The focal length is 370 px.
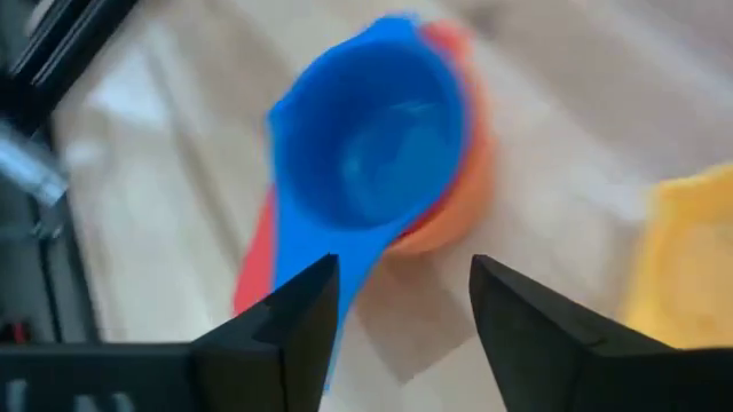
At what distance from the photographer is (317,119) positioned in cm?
16.4

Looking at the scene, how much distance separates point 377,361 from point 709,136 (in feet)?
0.518

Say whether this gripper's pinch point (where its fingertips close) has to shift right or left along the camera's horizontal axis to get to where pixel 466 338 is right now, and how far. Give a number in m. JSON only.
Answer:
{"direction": "right", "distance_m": 0.029}

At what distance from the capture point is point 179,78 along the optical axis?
0.278m

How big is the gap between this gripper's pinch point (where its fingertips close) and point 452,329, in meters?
0.064

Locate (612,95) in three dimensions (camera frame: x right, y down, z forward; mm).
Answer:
(97, -46, 149)

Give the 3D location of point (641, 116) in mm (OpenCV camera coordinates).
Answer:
(105, -36, 143)

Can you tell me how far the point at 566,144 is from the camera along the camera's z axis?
0.154 metres

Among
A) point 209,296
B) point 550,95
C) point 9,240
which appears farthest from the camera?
point 9,240

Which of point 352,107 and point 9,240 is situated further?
point 9,240

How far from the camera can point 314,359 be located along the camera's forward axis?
7.5cm

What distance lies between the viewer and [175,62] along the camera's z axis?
28.3 centimetres

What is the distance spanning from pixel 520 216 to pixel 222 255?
169 mm

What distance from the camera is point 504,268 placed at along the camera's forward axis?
95 millimetres

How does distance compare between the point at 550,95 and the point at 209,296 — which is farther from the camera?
the point at 209,296

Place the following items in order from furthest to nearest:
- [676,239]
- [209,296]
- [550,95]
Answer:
[209,296] > [550,95] > [676,239]

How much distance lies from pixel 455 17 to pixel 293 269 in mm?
147

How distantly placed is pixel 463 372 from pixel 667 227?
9.4cm

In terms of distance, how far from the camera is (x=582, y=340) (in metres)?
0.060

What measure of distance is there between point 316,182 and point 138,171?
19.4 centimetres

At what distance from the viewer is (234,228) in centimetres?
22.5

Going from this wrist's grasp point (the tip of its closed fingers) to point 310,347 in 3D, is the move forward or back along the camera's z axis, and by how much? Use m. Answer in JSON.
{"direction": "back", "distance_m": 0.036}

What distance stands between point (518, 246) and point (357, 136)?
8.6cm

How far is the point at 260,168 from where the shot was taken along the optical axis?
225 mm

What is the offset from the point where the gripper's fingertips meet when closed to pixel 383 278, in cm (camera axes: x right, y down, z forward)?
(-0.6, 1.4, 6.8)

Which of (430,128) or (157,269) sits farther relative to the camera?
(157,269)

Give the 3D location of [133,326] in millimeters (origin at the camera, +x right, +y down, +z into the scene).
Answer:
(-161, 79, 248)
